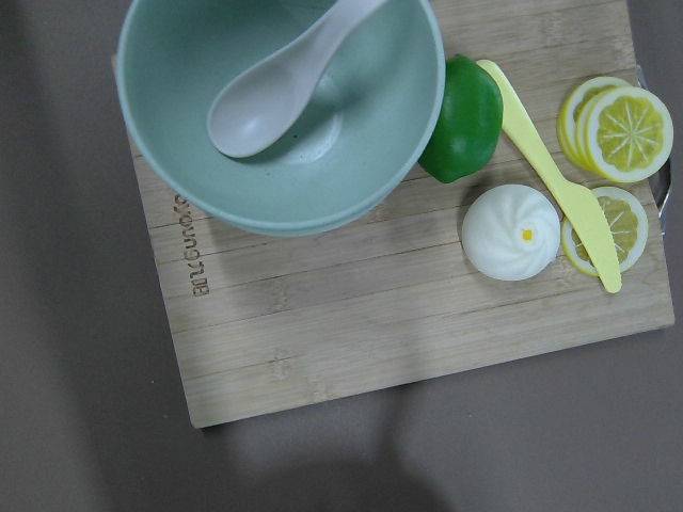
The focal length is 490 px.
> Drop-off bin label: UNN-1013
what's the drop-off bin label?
The drop-off bin label is UNN-1013.
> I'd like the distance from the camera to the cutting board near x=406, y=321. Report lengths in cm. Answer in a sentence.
The distance from the camera to the cutting board near x=406, y=321 is 32.1 centimetres.
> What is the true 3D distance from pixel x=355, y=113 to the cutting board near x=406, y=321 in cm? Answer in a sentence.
A straight line from pixel x=355, y=113 to the cutting board near x=406, y=321 would be 13.9 centimetres long.
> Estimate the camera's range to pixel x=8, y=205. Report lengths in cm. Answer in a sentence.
Pixel x=8, y=205 has a depth from the camera of 31.4 centimetres.
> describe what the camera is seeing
A wooden cutting board on a grey surface holds a bowl with a spoon, a green pepper-like item, a white swirled bun, a yellow knife and lemon slices.
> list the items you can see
bowl, spoon, green pepper-like item, yellow knife, white bun, lemon slices, wooden board
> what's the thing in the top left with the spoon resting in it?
It's a pale blue-green bowl.
